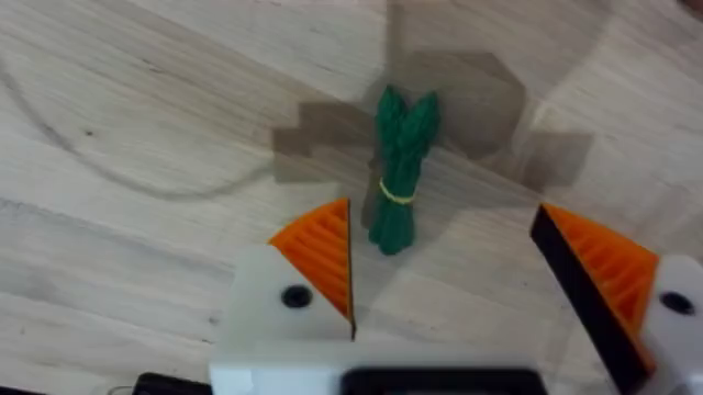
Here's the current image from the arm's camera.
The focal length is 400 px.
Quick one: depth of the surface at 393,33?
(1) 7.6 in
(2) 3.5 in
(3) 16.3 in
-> (1) 7.6 in
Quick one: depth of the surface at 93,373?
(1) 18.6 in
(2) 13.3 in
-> (2) 13.3 in
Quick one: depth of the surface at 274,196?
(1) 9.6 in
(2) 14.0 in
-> (1) 9.6 in
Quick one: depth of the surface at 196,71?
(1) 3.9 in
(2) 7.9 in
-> (2) 7.9 in
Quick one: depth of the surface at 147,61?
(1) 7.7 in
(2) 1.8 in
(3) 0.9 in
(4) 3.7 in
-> (1) 7.7 in
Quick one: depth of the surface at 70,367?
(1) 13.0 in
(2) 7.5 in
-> (1) 13.0 in
